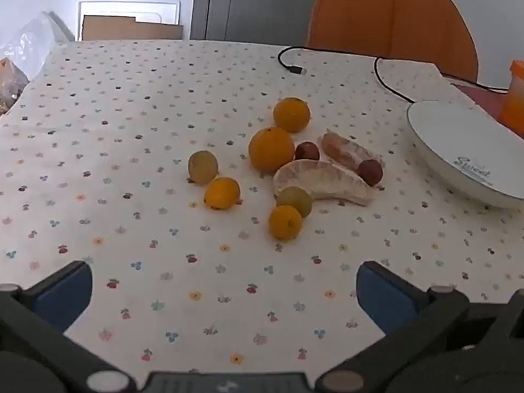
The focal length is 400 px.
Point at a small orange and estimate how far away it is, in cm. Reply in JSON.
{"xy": [291, 114], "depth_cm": 41.6}
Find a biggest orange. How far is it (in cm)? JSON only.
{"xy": [271, 148], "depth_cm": 34.9}
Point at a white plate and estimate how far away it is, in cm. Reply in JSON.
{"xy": [481, 157], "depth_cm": 43.5}
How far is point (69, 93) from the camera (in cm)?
44.5
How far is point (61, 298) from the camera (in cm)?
10.8
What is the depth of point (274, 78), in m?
0.55
